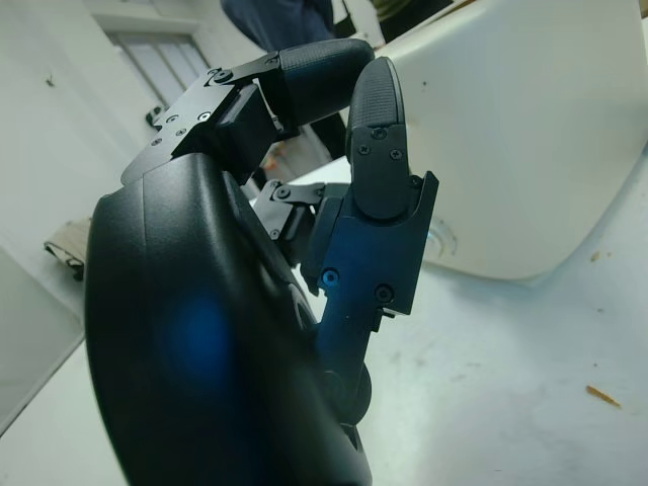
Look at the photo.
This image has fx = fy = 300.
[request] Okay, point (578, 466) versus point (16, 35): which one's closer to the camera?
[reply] point (578, 466)
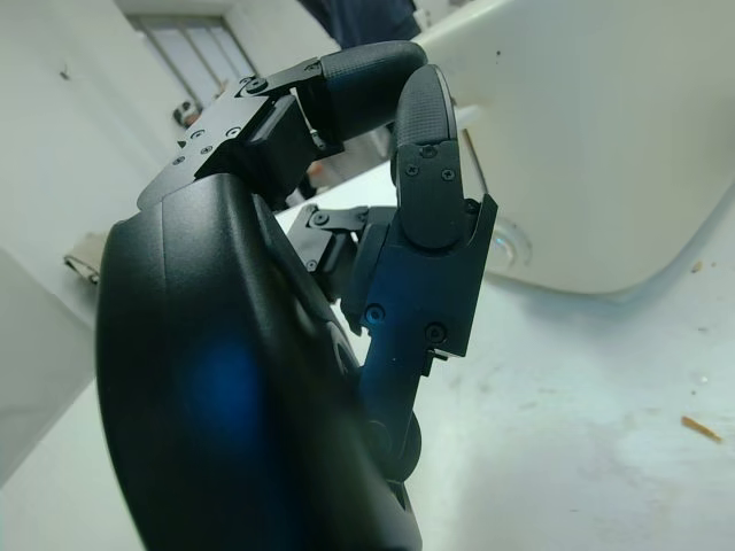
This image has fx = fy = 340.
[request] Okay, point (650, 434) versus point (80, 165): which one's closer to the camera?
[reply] point (650, 434)
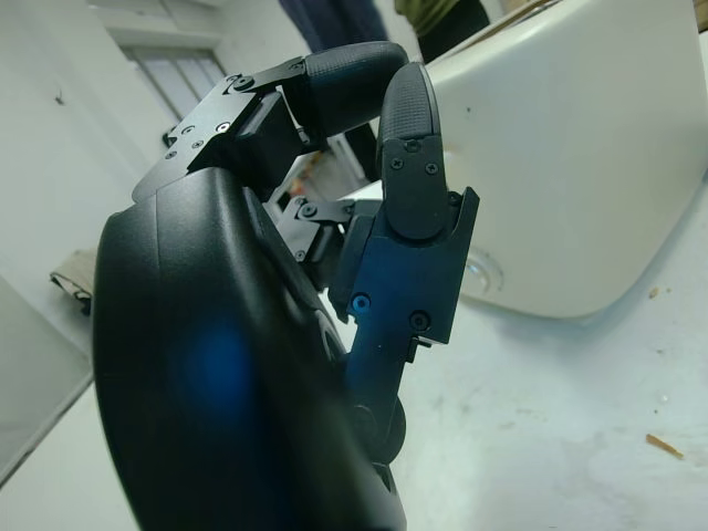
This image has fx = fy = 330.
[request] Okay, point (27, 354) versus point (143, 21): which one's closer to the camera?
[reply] point (27, 354)
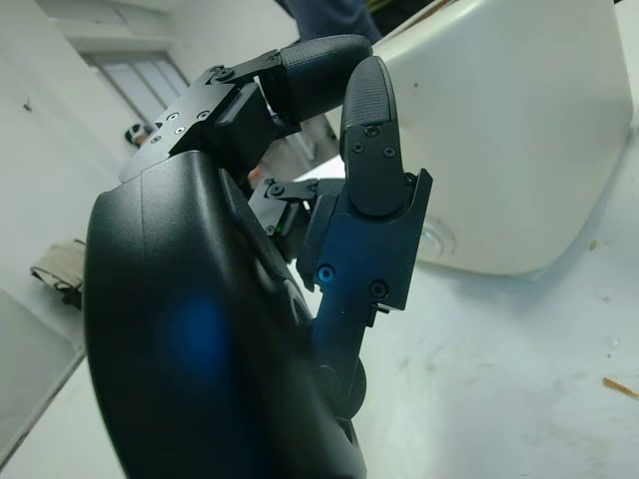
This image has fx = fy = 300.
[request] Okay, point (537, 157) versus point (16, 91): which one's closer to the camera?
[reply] point (537, 157)
